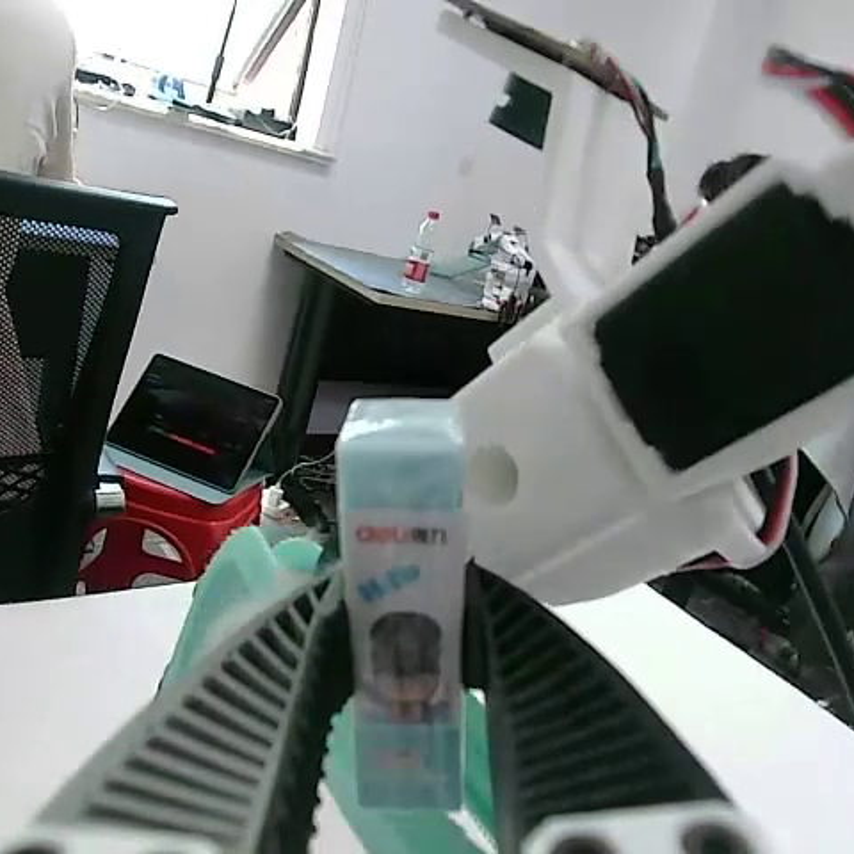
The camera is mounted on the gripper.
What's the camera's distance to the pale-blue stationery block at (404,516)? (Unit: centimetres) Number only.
11
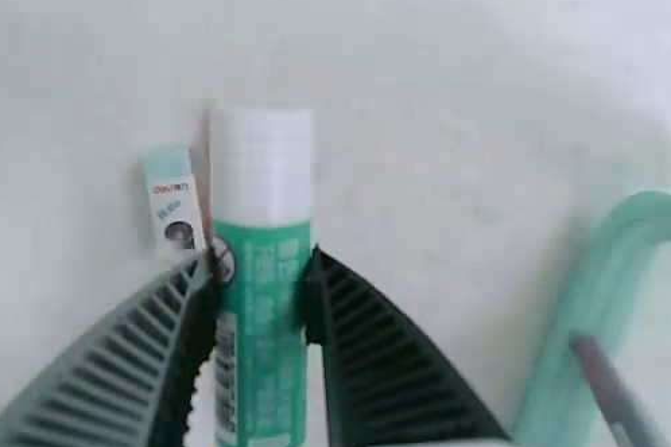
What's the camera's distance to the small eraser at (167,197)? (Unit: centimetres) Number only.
21
